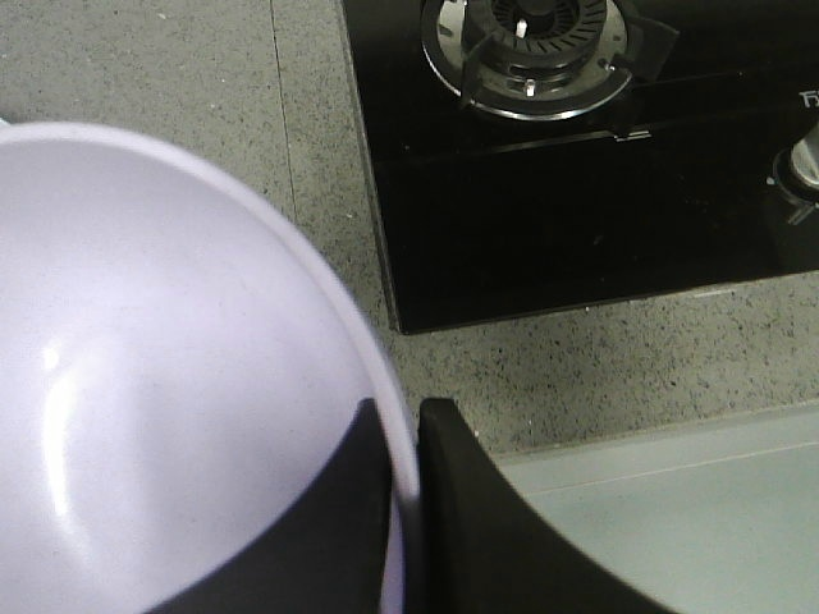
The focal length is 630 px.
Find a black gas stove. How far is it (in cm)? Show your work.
Pixel: (572, 152)
Endpoints: (371, 166), (791, 166)
Apparent size = 791 - 371 = 420 px
Actual size ≈ 30.0 cm
Depth = focal length · actual size / apparent size = 630 · 30.0 / 420 = 45.0 cm
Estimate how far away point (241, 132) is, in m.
0.48
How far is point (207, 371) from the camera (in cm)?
15.7
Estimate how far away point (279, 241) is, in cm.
11.9
